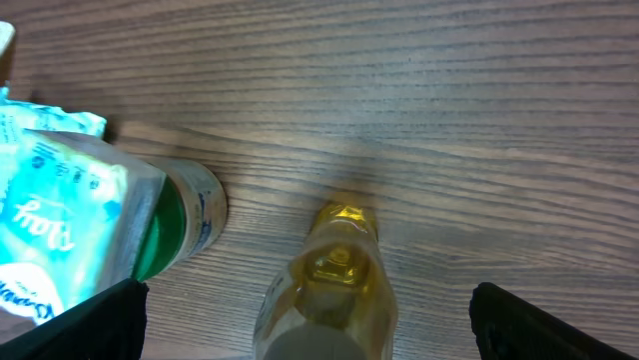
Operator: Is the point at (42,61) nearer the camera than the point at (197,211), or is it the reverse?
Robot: the point at (197,211)
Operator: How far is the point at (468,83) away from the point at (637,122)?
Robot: approx. 103 millimetres
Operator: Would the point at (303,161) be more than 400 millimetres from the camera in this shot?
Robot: no
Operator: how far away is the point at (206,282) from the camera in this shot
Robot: approx. 237 millimetres
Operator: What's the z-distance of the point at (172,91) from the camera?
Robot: approx. 233 millimetres
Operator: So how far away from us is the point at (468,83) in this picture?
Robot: approx. 208 millimetres
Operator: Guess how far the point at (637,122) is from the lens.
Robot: approx. 197 millimetres
